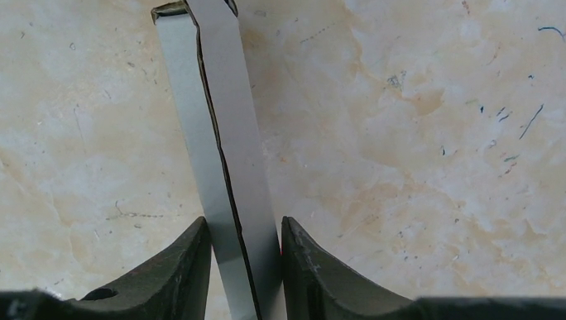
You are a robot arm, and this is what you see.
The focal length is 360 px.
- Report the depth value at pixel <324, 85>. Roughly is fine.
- It's 0.21 m away.
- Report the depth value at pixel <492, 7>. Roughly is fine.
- It's 0.21 m away.
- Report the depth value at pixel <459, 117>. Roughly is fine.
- It's 0.23 m away.
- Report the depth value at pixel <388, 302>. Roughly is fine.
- It's 0.07 m away.
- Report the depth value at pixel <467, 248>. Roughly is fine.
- It's 0.26 m away.
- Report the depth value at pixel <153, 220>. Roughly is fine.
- It's 0.21 m away.
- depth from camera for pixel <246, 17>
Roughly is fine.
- Depth: 0.19 m.
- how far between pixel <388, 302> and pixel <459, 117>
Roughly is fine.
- 0.19 m or so.
